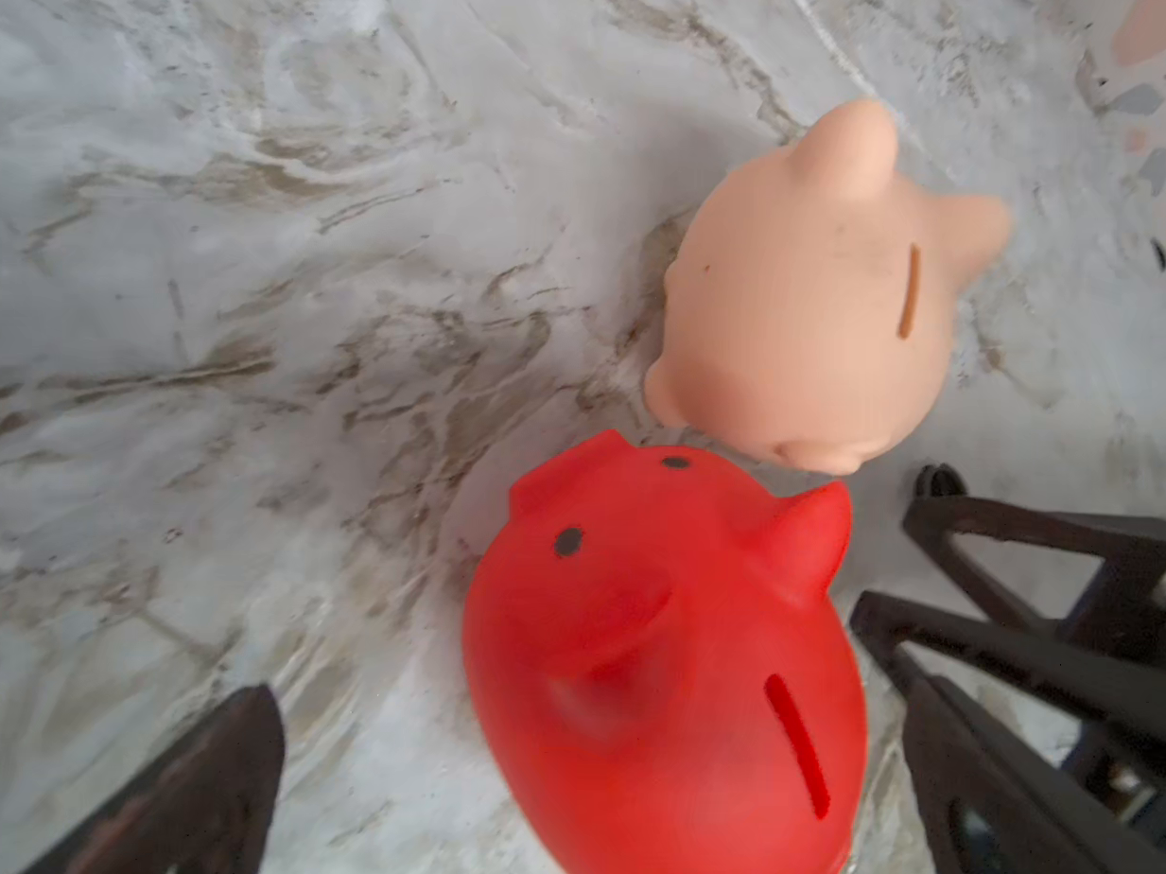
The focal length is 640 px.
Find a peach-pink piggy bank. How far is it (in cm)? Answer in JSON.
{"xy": [825, 266], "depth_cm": 19.9}
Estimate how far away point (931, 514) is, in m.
0.239
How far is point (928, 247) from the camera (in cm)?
20.8
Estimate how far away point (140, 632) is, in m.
0.173
